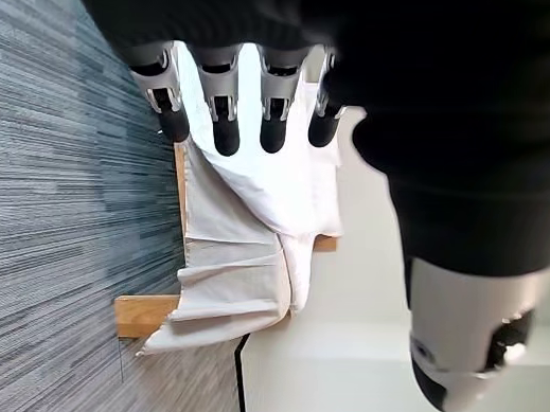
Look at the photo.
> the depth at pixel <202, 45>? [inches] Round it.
~3 inches
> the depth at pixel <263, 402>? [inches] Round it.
~71 inches
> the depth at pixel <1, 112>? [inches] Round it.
~28 inches
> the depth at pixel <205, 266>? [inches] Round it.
~36 inches
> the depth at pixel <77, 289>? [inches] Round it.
~34 inches
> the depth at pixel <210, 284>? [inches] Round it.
~36 inches
